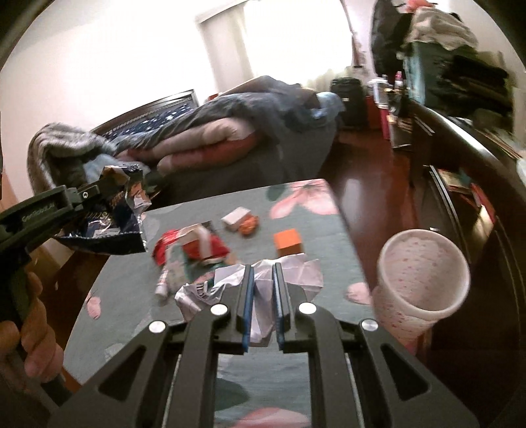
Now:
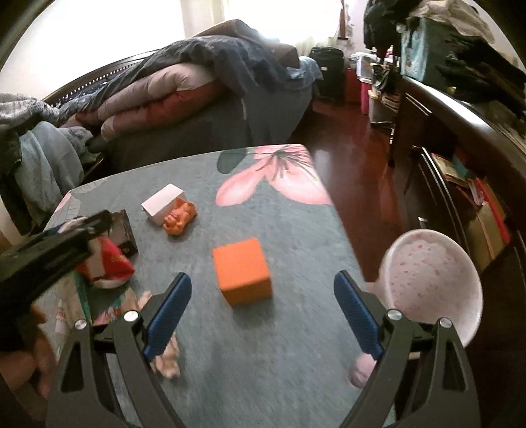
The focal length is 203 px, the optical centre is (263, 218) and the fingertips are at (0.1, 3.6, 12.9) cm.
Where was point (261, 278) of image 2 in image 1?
[297, 243]
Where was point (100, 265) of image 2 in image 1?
[208, 249]
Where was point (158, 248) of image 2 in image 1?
[236, 242]
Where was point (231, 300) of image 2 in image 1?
[284, 253]
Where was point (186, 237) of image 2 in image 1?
[253, 235]
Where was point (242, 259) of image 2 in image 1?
[288, 236]
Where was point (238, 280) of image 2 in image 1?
[287, 245]
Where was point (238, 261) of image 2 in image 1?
[286, 237]
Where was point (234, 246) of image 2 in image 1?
[284, 232]
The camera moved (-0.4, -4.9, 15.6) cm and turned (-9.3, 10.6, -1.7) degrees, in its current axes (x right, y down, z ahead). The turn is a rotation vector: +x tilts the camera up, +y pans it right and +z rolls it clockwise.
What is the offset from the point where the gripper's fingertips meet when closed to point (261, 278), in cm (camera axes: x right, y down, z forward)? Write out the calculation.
Match in image 1: (297, 243)
Lens distortion: small
With the camera's turn undone = (297, 243) rotated by (9.3, -10.6, 1.7) degrees = (259, 210)
Parallax in y = 210 - 278 = -68 px
Pixels from centre = 210 - 218 = -8 px
Depth = (focal length * move down - pixels from centre * move ahead) / parallax = (203 * (-4.9) - (-8) * 15.6) / (-68) = (-994.7 - (-124.8)) / (-68) = -869.9 / (-68) = 12.8 cm
Right of the camera = (x - centre x) * depth / focal length = (261 - 263) * 12.8 / 203 = -0.1 cm
Down from the camera = (y - centre y) * depth / focal length = (278 - 218) * 12.8 / 203 = 3.8 cm
From the fingertips = (right, down, depth) - fingertips = (-0.1, 3.8, 12.8) - (0.1, 3.6, 12.9) = (-0.2, 0.2, -0.1) cm
Would the fingertips close on that exact spot? yes
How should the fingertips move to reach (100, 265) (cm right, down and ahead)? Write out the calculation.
Match in image 1: (208, 249)
Lens distortion: too large to triangulate
Estimated depth ≈ 13.0 cm
Right of the camera ≈ -14.3 cm
Down from the camera ≈ 4.0 cm
From the fingertips = (right, down, depth) - fingertips = (-14.3, 4.0, 13.0) - (0.1, 3.6, 12.9) = (-14.4, 0.4, 0.1) cm
Would the fingertips close on that exact spot? no
